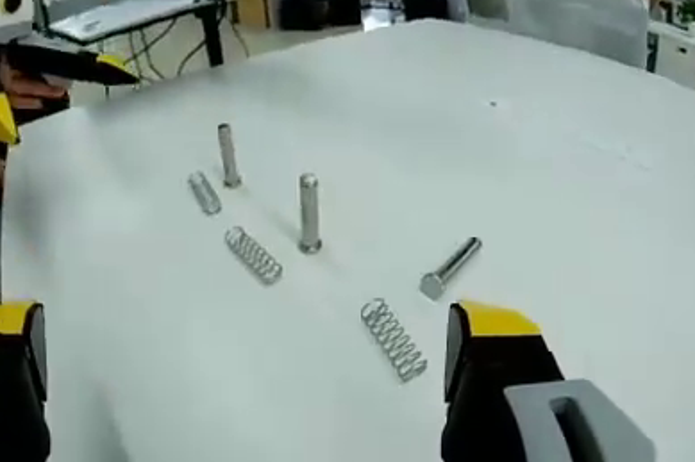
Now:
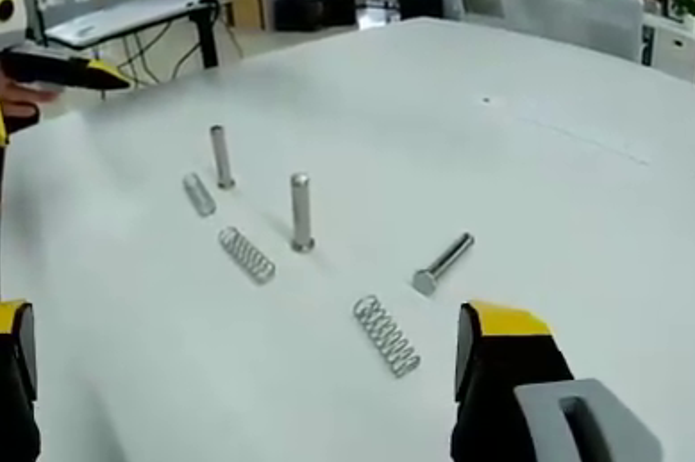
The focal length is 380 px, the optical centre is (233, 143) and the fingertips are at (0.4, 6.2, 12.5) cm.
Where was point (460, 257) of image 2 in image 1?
[467, 261]
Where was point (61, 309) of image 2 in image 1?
[67, 306]
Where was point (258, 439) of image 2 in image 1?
[262, 445]
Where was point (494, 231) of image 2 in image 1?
[500, 234]
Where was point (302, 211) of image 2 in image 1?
[311, 212]
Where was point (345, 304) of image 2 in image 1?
[353, 306]
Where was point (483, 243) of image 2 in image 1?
[490, 247]
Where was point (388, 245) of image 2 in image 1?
[395, 246]
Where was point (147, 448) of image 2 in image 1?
[153, 452]
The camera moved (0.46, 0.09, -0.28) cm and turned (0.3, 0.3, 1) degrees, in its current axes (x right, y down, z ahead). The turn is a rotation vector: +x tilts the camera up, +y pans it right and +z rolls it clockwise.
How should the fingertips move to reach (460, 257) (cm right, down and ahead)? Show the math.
In image 1: (467, 261)
Lens distortion: too large to triangulate
Depth: about 21.8 cm
Right of the camera: about 15.5 cm
Down from the camera: about 7.8 cm
From the fingertips = (right, down, depth) - fingertips = (15.5, 7.8, 21.8) - (0.4, 6.2, 12.5) = (15.1, 1.6, 9.3) cm
If I closed now, would that point be between the fingertips? no
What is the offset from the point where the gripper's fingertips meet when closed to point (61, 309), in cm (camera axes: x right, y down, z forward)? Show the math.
In image 1: (67, 306)
Lens distortion: too large to triangulate
Depth: about 23.0 cm
Right of the camera: about -12.1 cm
Down from the camera: about 11.7 cm
From the fingertips = (right, down, depth) - fingertips = (-12.1, 11.7, 23.0) - (0.4, 6.2, 12.5) = (-12.5, 5.5, 10.5) cm
If I closed now, would that point be between the fingertips? no
